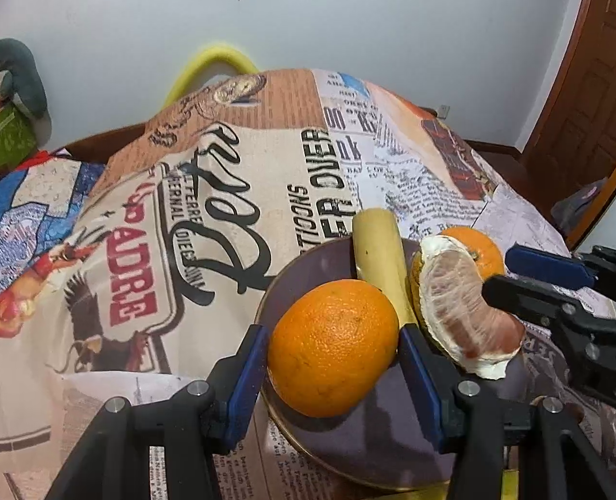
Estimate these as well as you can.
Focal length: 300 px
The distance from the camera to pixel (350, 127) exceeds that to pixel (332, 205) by 0.120 metres.
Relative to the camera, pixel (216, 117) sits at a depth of 0.385 metres.
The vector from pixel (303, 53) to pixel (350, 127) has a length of 0.993 metres.
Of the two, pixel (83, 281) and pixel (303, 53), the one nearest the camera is pixel (83, 281).
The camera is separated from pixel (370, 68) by 1.243 metres.
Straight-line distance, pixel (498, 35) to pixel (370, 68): 0.866 metres.
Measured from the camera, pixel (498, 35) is 1.113 metres away.
